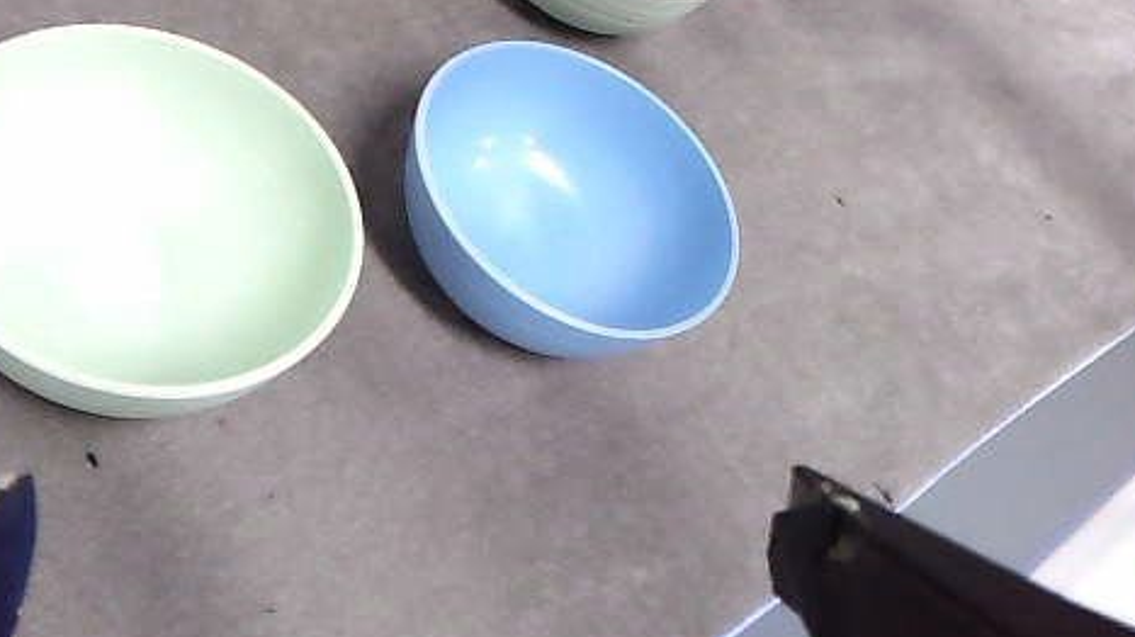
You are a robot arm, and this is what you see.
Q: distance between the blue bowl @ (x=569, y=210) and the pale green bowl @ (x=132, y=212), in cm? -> 18.3 cm
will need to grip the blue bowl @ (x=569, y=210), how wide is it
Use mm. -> 132 mm
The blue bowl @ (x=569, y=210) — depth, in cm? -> 46.5 cm
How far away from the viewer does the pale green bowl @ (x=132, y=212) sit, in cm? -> 38.3 cm
